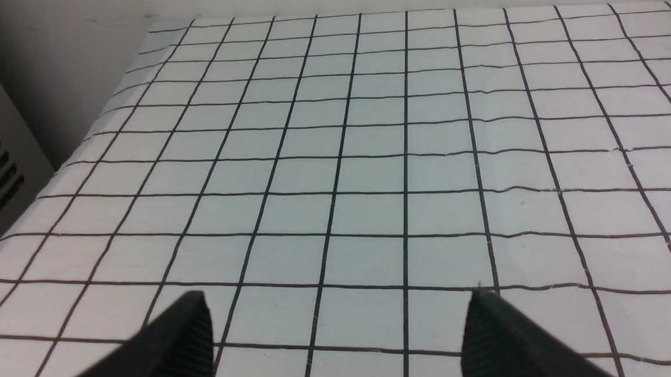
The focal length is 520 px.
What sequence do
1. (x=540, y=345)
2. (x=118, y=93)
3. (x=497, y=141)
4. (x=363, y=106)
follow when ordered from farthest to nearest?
(x=118, y=93) > (x=363, y=106) > (x=497, y=141) > (x=540, y=345)

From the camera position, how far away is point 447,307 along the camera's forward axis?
284 mm

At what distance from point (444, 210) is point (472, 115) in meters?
0.109

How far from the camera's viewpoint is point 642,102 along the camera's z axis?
1.322 feet

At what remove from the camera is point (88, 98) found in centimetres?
72.7

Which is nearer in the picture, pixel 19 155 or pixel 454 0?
pixel 454 0

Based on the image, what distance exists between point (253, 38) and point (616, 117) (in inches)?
14.01

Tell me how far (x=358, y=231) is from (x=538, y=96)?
0.662ft

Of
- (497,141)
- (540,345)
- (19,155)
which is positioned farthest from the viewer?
(19,155)

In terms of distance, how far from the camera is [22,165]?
2.081 feet

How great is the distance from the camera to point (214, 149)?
16.39 inches

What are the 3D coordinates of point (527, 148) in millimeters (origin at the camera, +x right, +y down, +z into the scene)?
(137, -28, 377)

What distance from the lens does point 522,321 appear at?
9.9cm

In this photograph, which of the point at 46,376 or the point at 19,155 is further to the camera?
the point at 19,155

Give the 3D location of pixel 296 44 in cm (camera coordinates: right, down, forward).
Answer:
(-4.0, -14.8, 53.7)

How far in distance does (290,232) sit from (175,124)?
176mm

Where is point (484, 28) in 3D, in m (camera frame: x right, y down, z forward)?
(0.145, -0.157, 0.518)

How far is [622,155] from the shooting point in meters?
0.361

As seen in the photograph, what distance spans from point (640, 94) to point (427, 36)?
197mm

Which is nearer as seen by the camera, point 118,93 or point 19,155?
point 118,93

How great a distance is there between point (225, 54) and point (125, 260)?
0.901 feet

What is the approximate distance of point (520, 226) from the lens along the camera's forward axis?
0.323m

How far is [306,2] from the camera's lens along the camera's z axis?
0.579 meters
